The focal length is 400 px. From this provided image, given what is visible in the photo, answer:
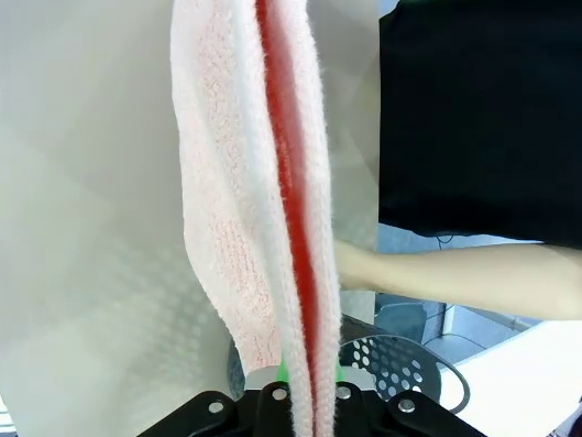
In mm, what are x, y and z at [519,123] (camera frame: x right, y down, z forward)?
(262, -113, 398)

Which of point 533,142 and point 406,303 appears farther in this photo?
point 406,303

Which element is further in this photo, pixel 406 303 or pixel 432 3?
pixel 406 303

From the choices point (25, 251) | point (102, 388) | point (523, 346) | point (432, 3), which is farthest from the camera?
point (523, 346)

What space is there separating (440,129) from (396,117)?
0.086 m

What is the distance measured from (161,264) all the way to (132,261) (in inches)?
1.48

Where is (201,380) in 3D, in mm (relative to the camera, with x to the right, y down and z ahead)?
(-130, 233, 536)

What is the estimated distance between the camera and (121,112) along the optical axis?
0.439 metres

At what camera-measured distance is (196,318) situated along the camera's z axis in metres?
0.520

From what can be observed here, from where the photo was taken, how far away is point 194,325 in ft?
1.706

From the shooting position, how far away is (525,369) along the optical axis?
0.953m

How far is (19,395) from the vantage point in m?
0.420

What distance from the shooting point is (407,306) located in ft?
4.319

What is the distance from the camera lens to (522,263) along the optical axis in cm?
41.1

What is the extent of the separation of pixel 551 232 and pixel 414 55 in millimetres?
311

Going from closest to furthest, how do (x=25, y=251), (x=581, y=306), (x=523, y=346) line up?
1. (x=581, y=306)
2. (x=25, y=251)
3. (x=523, y=346)

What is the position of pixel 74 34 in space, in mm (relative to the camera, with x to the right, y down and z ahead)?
(-260, -225, 396)

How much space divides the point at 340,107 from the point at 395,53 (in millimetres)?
128

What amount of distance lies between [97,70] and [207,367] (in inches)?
16.70

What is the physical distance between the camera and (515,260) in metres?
0.416

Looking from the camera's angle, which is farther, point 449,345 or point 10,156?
point 449,345

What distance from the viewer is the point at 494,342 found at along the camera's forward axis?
7.204ft

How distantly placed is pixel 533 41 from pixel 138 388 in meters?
0.674
